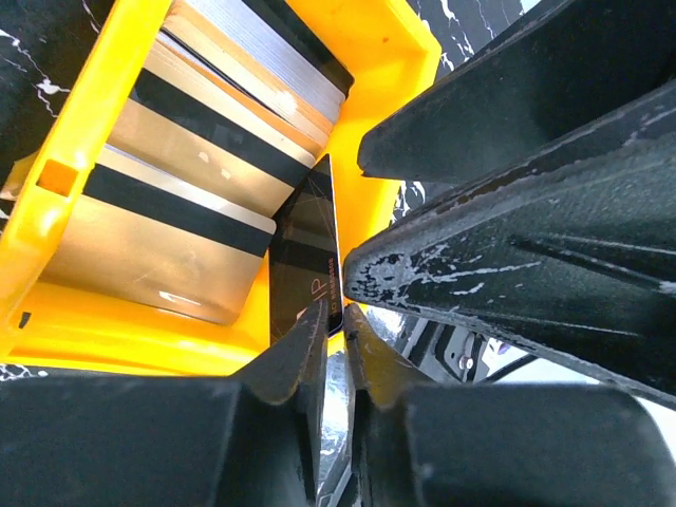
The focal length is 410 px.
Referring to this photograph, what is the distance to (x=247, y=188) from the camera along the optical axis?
7.53 inches

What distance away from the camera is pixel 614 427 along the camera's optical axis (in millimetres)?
31

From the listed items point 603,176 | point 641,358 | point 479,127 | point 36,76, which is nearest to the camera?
point 603,176

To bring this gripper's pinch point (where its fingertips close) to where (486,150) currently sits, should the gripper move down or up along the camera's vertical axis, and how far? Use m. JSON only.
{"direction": "up", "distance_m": 0.053}

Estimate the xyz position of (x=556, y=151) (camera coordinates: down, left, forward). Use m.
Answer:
(-0.017, -0.036, 0.067)

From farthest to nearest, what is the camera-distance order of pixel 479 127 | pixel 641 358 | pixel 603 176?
pixel 479 127 → pixel 641 358 → pixel 603 176

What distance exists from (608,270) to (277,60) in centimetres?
15.6

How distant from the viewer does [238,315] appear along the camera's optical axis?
0.20 meters

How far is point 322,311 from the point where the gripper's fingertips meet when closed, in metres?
0.01

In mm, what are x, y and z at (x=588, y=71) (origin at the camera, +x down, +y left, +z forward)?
(-50, -67, 110)

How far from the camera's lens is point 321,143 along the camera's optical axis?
20.0 centimetres

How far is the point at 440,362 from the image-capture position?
1.194 ft

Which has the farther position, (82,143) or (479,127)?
(479,127)

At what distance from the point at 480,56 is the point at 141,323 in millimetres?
141

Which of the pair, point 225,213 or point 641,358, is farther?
point 225,213

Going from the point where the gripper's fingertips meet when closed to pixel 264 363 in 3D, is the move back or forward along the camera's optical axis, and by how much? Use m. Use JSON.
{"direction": "back", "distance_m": 0.061}

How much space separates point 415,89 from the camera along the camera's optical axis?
7.22 inches

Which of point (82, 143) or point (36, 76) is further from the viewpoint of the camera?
point (36, 76)

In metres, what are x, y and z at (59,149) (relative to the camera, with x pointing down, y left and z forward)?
(-0.025, 0.064, 0.093)

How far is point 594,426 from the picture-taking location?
31 mm

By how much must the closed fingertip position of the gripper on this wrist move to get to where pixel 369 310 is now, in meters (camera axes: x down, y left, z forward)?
(0.019, -0.023, 0.149)

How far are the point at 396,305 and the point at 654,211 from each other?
0.05m

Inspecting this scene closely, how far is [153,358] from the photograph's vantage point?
0.15 m

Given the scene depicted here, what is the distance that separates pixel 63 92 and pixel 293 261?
0.11 m

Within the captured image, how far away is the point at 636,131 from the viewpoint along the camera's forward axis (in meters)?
0.06

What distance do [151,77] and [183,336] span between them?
0.10 metres
